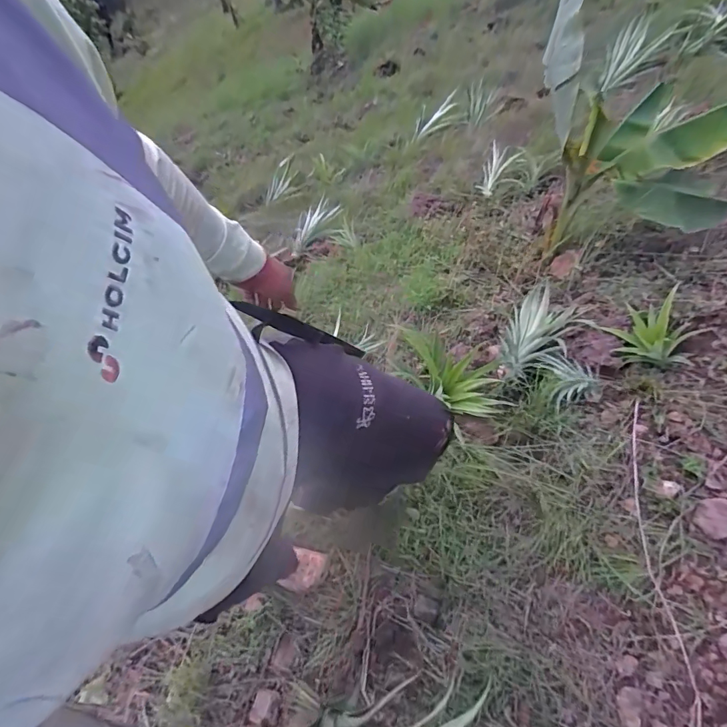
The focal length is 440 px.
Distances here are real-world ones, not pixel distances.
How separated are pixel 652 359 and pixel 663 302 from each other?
183 mm

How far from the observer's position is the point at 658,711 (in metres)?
0.771

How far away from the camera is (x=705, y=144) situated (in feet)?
4.007

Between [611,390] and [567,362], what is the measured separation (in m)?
0.133

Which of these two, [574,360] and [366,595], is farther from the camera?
[574,360]

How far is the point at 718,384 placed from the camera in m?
1.077

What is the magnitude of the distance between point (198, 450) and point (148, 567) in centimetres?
6.9

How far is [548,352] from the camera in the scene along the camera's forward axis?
1259 mm

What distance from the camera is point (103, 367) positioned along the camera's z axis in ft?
0.696

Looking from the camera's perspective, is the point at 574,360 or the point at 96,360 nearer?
the point at 96,360

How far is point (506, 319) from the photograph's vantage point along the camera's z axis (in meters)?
1.512

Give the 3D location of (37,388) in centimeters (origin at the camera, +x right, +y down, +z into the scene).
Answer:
(-13.3, 1.0, 18.4)

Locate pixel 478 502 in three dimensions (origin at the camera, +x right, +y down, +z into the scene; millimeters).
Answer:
(302, 362, 1135)

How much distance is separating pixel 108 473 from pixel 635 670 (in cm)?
102.8

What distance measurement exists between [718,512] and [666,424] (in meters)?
0.231

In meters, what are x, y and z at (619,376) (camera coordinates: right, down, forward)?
(0.689, 0.035, 1.162)

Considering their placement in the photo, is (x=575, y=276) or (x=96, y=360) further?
(x=575, y=276)

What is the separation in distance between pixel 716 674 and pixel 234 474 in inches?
38.97

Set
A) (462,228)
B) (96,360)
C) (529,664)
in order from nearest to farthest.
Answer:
(96,360), (529,664), (462,228)

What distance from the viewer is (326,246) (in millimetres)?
2319

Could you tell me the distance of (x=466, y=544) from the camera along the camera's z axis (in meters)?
1.077

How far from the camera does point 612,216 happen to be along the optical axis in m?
1.569

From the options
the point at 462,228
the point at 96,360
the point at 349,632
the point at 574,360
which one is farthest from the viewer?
the point at 462,228
